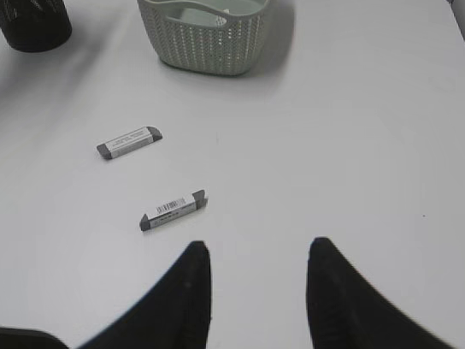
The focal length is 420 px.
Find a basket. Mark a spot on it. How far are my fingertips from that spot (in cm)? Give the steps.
Where the fingertips would meet: at (261, 272), depth ≈ 12.1 cm
Basket: at (208, 33), depth ≈ 45.0 cm
Forward = object depth - fingertip depth = 45.0 - 12.1 = 32.9 cm
Right of the fingertips ≈ -6.1 cm
Down from the fingertips ≈ -18.6 cm
Straight-line distance = sqrt(forward^2 + right^2 + down^2) = sqrt(32.9^2 + (-6.1)^2 + (-18.6)^2) = 38.3 cm
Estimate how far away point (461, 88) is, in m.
0.531
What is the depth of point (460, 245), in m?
0.392
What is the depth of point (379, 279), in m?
0.365
